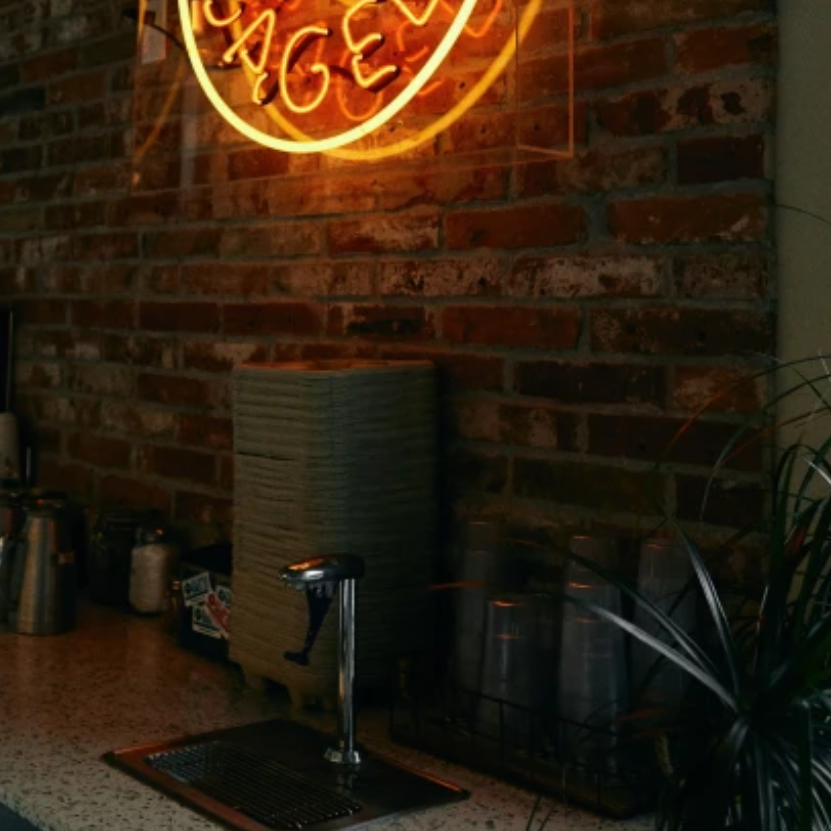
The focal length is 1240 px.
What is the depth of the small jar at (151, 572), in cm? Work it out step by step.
Endpoints: (156, 526), (145, 616)
Actual size ≈ 17.1 cm
Size in pixels = √((156 - 145)² + (616 - 526)²) = 91 px
Distance from the camera = focal length · actual size / size in pixels = 1240 · 17.1 / 91 = 233.0 cm
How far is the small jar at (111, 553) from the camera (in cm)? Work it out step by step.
Endpoints: (116, 510), (103, 604)
Actual size ≈ 18.5 cm
Size in pixels = √((116 - 103)² + (604 - 510)²) = 95 px
Distance from the camera = focal length · actual size / size in pixels = 1240 · 18.5 / 95 = 241.5 cm
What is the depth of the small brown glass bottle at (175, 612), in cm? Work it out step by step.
Endpoints: (176, 577), (176, 639)
Actual size ≈ 10.8 cm
Size in pixels = 639 - 577 = 62 px
Distance from the camera = focal length · actual size / size in pixels = 1240 · 10.8 / 62 = 216.0 cm
